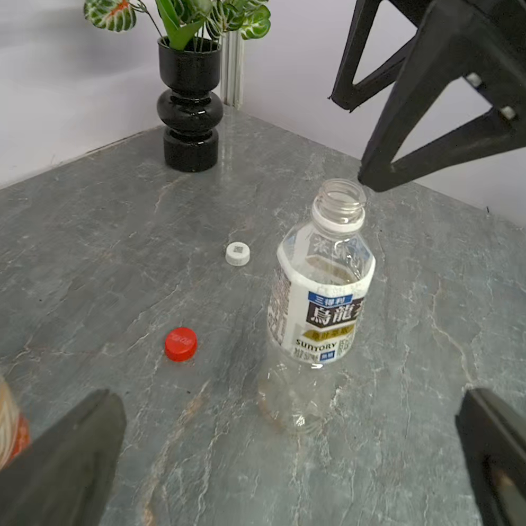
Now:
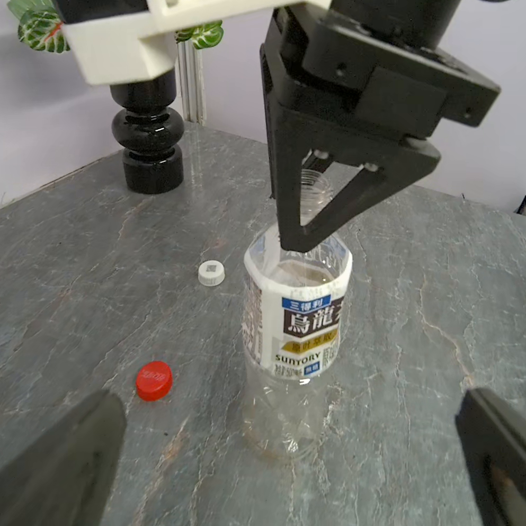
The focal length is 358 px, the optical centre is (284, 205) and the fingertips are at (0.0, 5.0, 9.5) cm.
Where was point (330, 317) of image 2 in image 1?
[349, 314]
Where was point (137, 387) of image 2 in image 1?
[166, 347]
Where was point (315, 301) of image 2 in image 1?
[338, 298]
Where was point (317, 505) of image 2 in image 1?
[317, 474]
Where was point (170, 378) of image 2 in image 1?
[195, 344]
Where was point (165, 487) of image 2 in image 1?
[185, 437]
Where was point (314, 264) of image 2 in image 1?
[339, 262]
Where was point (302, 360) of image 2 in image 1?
[319, 348]
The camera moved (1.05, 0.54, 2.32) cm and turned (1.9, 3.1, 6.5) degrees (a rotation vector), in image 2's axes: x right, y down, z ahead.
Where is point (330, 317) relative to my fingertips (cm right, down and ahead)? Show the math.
In image 1: (349, 314)
Lens distortion: small
Corrected for the turn = (349, 314) rotated by (-1.9, -3.1, -6.5) degrees = (342, 319)
Parallax in x = 342 - 330 = 12 px
Pixels from centre = 342 - 284 = 58 px
Depth = (focal length * move right - pixels from centre * move ahead) / parallax = (358 * 1.05 - 58 * 2.32) / 12 = (375.9 - 134.56) / 12 = 241.34 / 12 = 20.1 cm
Right of the camera: about 2.6 cm
Down from the camera: about 5.9 cm
Offset = (right, down, depth) - fingertips = (2.6, 5.9, 20.1) - (0.0, 5.0, 9.5) = (2.6, 0.9, 10.6) cm
Between the fingers? no
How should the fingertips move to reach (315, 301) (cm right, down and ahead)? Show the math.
In image 1: (338, 298)
Lens distortion: small, but non-square pixels can throw off triangulation
Depth: about 18.6 cm
Right of the camera: about 1.6 cm
Down from the camera: about 4.6 cm
Offset = (right, down, depth) - fingertips = (1.6, 4.6, 18.6) - (0.0, 5.0, 9.5) = (1.6, -0.4, 9.1) cm
Between the fingers? no
